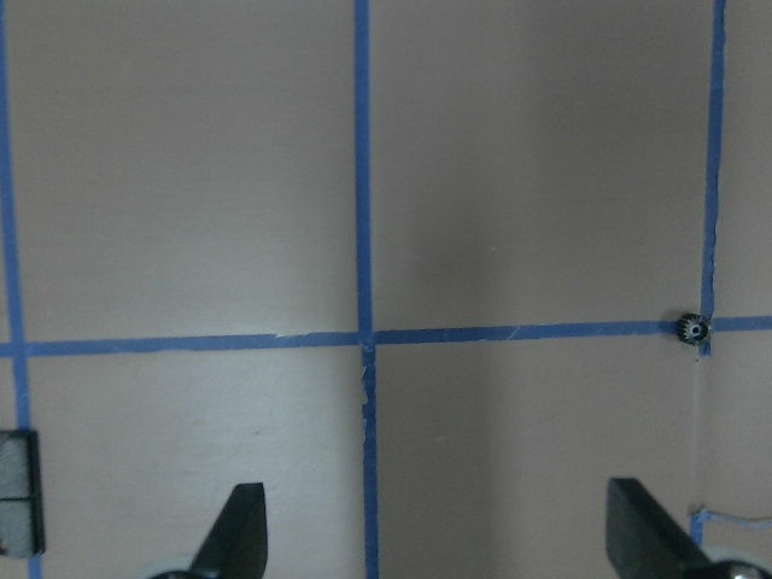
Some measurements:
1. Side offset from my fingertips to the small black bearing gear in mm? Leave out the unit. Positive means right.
200
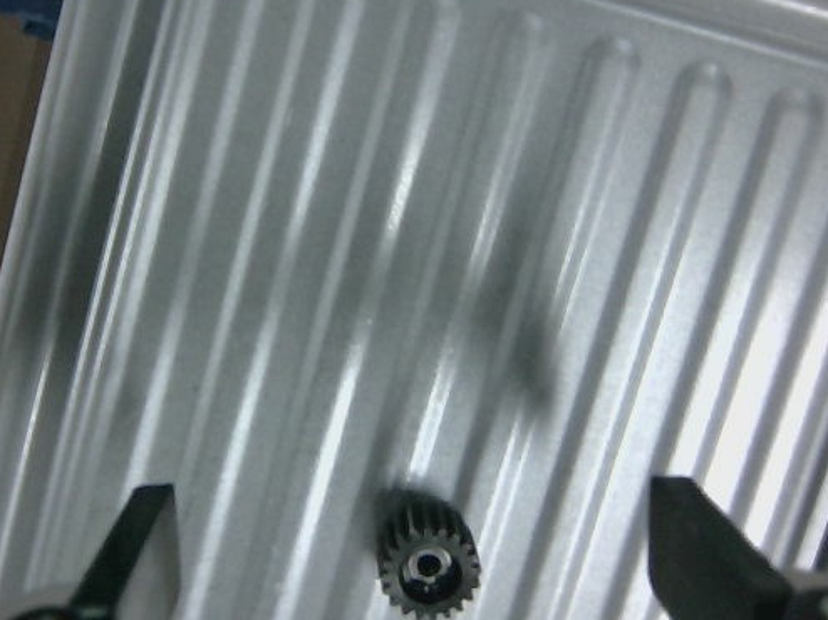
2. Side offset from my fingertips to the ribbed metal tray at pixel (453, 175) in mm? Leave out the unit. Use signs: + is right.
10
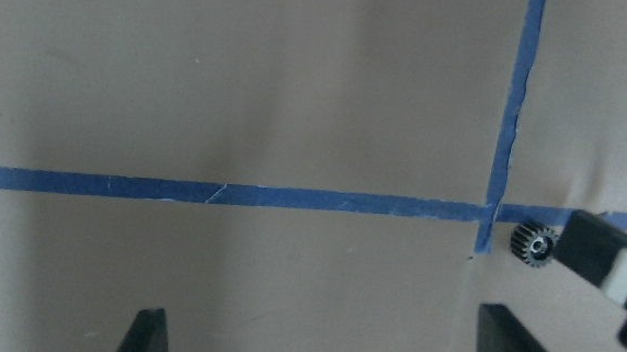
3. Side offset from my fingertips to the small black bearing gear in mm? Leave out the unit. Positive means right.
116
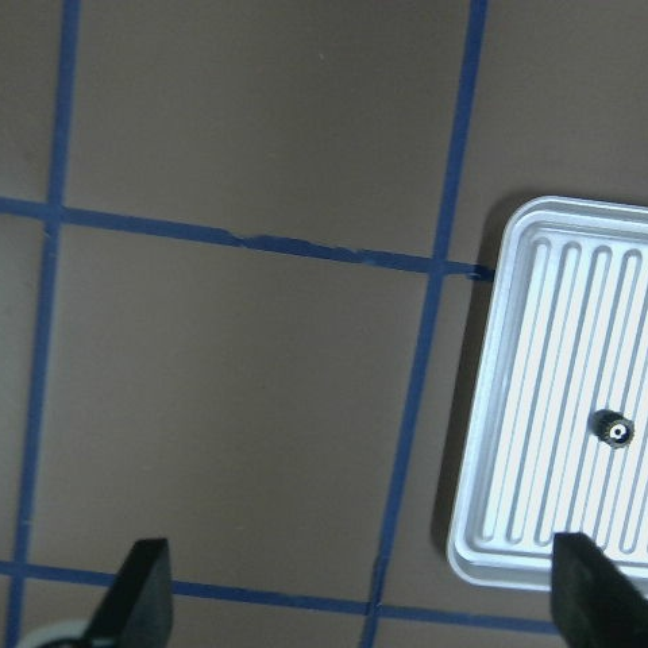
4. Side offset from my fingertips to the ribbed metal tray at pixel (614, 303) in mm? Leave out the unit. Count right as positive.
177
